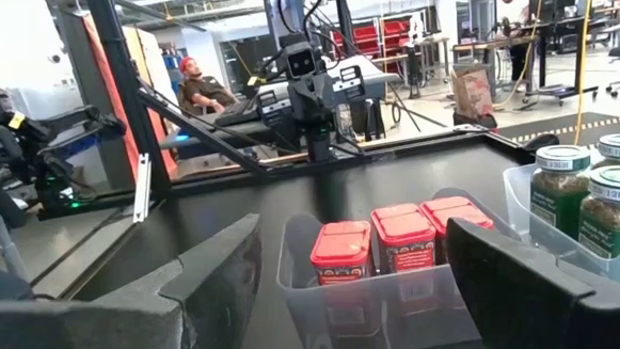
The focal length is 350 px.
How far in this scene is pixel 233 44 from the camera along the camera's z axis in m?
4.268

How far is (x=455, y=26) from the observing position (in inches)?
174.86

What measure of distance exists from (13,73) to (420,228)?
4080mm

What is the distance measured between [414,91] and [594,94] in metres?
2.138

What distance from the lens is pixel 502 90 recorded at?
13.920 feet

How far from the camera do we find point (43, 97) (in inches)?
132.36

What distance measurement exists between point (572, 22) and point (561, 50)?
1.480 feet

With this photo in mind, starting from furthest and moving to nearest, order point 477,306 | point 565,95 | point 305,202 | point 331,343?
1. point 565,95
2. point 305,202
3. point 331,343
4. point 477,306

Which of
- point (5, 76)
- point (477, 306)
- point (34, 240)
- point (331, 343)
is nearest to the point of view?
point (477, 306)

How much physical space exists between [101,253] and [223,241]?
618 mm

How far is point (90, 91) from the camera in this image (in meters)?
2.604

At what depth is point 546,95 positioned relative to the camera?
397.7cm

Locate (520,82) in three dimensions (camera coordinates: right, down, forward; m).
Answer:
(2.575, -1.124, 4.118)

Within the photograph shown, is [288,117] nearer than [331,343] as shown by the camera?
No

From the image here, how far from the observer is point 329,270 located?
292 mm

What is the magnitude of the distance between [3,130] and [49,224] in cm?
23.2

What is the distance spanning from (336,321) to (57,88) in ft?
13.600

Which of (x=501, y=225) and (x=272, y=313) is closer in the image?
(x=501, y=225)

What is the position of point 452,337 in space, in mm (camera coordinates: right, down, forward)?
(121, 139, 289)

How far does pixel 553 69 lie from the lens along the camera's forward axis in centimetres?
426.4

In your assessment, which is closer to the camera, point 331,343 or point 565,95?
point 331,343

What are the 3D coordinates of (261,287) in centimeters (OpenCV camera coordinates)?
(-5.8, 13.6, 42.2)

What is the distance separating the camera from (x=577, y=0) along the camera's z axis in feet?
12.143
